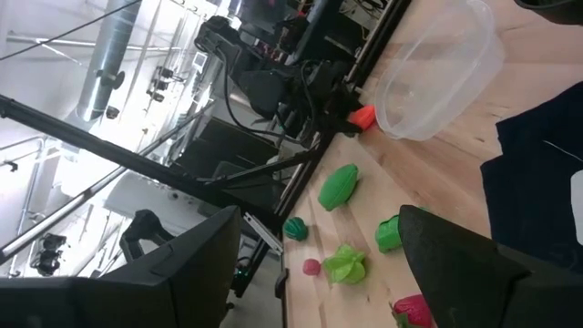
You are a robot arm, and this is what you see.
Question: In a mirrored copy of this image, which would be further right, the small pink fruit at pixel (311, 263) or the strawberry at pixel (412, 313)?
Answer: The small pink fruit

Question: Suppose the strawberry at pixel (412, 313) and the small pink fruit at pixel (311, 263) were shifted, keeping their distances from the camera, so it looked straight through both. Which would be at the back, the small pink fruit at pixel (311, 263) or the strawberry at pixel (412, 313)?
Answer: The small pink fruit

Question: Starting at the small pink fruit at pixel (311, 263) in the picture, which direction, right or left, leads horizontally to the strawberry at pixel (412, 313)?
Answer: Right

